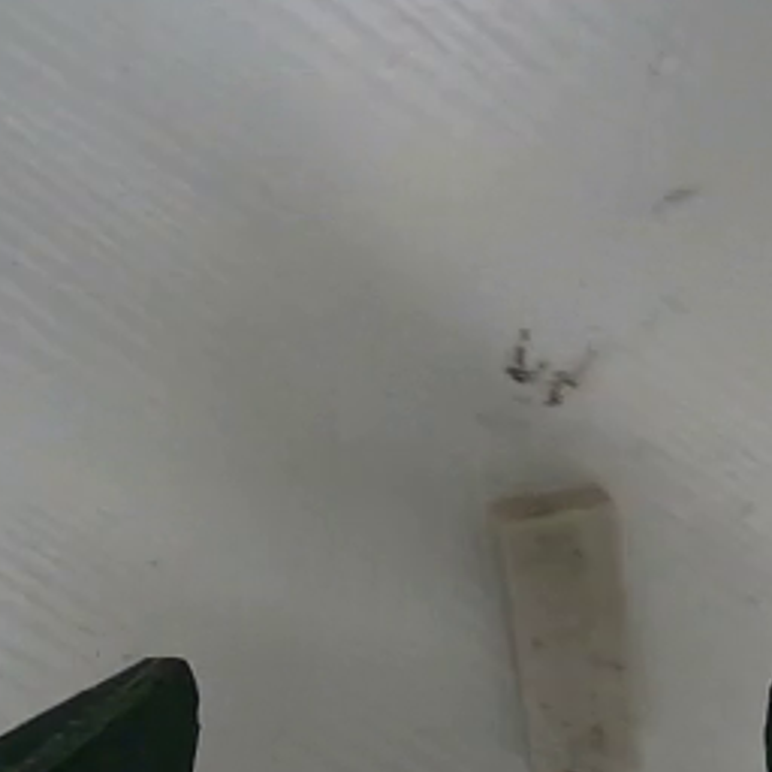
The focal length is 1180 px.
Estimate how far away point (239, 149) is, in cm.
18.1
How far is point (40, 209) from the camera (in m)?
0.179
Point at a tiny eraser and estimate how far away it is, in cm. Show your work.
Pixel: (562, 550)
Endpoints: (514, 647), (625, 630)
Size in the image = sqrt((625 - 514)^2 + (647 - 630)^2) = 112 px
Real size: about 2.0 cm
Distance from the camera = focal length * real size / size in the image = 1180 * 2.0 / 112 = 21.1 cm
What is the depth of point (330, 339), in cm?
19.3
